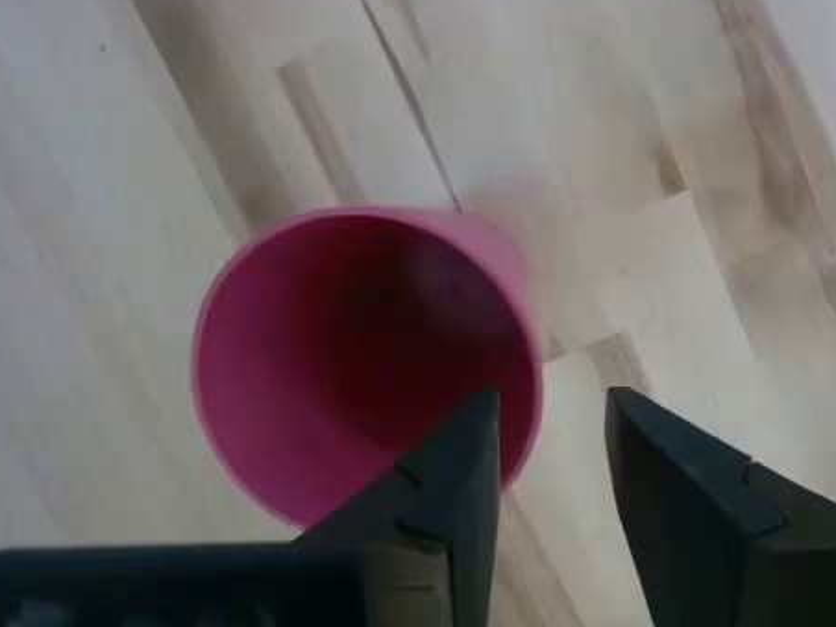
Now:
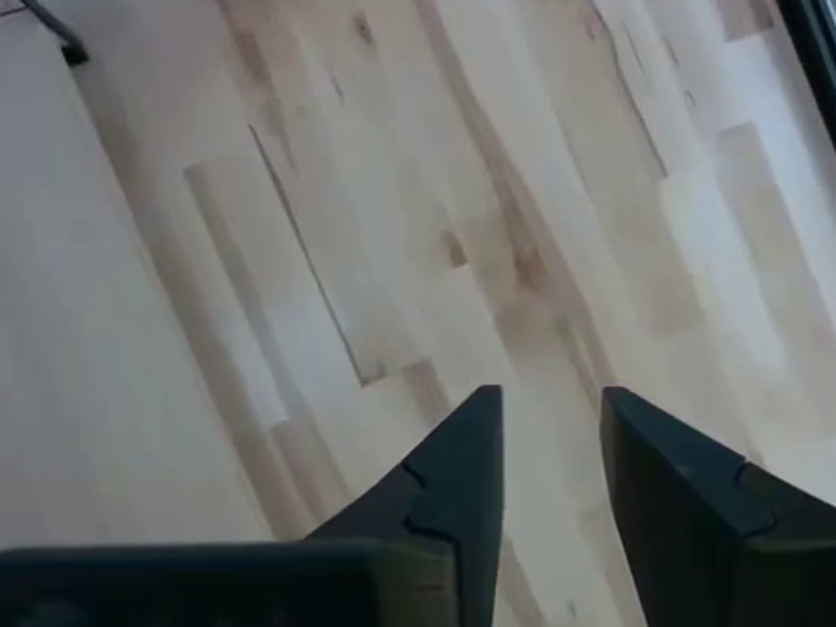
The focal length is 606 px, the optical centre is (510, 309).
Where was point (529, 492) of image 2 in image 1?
hidden
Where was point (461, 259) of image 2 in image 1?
[677, 185]
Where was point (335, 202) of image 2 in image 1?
[486, 102]
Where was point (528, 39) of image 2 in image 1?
out of view
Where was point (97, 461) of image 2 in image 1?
[209, 477]
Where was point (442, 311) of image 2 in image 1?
[646, 262]
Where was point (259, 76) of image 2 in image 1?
out of view
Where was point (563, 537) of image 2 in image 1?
hidden
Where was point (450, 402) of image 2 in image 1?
[653, 389]
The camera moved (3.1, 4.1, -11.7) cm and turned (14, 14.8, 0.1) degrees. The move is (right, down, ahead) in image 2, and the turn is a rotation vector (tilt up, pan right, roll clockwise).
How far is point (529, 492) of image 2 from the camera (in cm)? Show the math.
Match in image 1: hidden, so can't triangulate
Estimated depth ≈ 37.6 cm
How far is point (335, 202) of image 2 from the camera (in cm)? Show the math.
Match in image 1: (486, 102)
Lens distortion: small
Without the rotation = (486, 102) rotated by (-14, -14.8, -0.1) degrees = (328, 253)
Parallax in y = 253 − 202 = 51 px
Pixels from centre = 253 − 309 = -56 px
Depth = (focal length × move down − pixels from centre × move ahead) ÷ parallax = (606 × 4.1 − (-56) × (-11.7)) ÷ 51 = (2484.6 − 655.2) ÷ 51 = 1829.4 ÷ 51 = 35.9 cm
